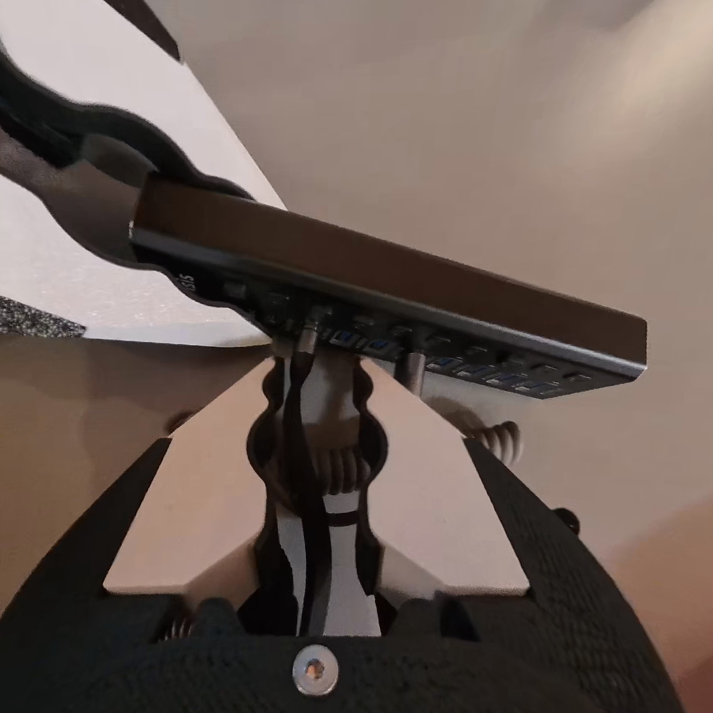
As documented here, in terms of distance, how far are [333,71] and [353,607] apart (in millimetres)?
242

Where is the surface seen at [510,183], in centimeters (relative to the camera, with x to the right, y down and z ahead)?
(7.6, -8.6, 22.2)

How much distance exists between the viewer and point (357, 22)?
22.4 centimetres

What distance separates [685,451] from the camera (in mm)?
202

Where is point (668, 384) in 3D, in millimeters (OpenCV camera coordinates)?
(152, 16, 212)

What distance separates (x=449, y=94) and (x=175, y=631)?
0.849ft

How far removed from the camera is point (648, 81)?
279 millimetres

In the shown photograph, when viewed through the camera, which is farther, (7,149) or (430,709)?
(7,149)

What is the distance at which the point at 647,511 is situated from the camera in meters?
0.19

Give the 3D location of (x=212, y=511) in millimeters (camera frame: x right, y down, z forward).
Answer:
(-28, 30, 71)

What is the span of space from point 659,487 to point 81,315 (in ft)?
0.79

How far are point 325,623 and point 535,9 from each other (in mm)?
347

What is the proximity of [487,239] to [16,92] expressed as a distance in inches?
7.17

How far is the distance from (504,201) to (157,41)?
0.17m

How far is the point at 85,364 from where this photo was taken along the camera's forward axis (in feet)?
0.44

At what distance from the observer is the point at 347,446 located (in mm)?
148

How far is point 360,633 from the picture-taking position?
0.443 ft

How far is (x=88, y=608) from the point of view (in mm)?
53

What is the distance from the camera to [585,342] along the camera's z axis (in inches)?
5.43
